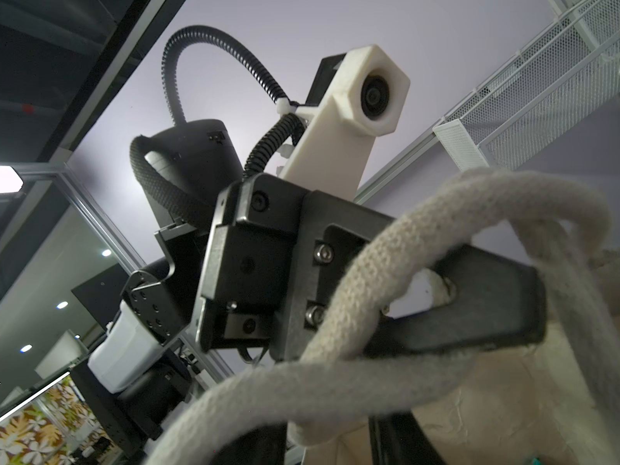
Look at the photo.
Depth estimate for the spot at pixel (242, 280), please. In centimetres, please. About 10.4 centimetres
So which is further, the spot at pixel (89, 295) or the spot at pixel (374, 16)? The spot at pixel (89, 295)
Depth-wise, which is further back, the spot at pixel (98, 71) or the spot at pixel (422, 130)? The spot at pixel (98, 71)
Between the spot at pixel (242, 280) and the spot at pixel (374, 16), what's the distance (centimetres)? About 55.7 centimetres
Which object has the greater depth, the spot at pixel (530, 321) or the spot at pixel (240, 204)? The spot at pixel (240, 204)
